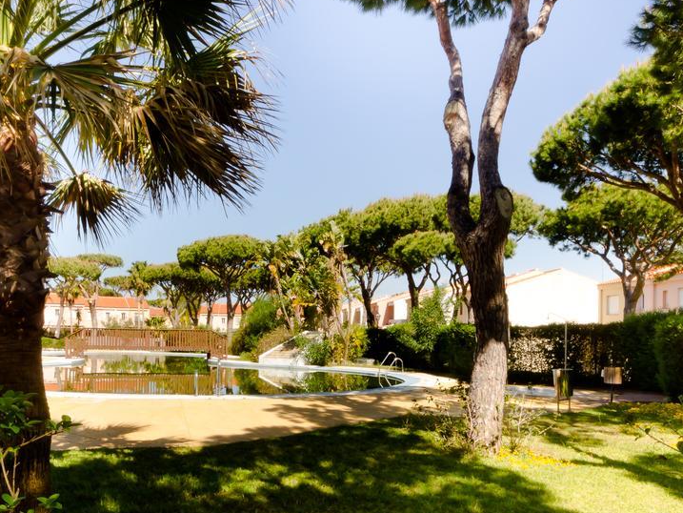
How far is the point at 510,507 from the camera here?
451 centimetres

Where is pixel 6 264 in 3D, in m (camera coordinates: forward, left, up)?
(3.40, 2.03, -0.05)

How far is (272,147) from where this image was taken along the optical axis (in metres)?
4.86

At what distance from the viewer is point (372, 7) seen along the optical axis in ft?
31.3

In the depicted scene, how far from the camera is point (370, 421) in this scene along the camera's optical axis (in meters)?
7.69

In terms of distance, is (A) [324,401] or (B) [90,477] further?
(A) [324,401]

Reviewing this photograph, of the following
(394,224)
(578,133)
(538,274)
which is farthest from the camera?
(538,274)

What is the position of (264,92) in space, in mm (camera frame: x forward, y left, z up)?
(4852, 667, 1424)

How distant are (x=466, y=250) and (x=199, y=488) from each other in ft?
12.4

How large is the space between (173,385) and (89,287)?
3289 cm

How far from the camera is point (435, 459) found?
5.89m

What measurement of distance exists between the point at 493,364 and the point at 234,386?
7832mm

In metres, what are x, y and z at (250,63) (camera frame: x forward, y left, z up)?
(4.74, 0.77, 1.63)

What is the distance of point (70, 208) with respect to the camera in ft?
19.5

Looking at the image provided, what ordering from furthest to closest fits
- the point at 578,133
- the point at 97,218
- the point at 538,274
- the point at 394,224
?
1. the point at 538,274
2. the point at 394,224
3. the point at 578,133
4. the point at 97,218

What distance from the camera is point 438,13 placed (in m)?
7.52

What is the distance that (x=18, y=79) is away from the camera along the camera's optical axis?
3.15 m

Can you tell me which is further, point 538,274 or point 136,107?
point 538,274

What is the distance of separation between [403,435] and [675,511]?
3.12m

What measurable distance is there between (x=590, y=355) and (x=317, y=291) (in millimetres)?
8574

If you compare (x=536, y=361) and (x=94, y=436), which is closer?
(x=94, y=436)

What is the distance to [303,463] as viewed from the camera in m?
5.57

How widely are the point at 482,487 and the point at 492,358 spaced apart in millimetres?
1649
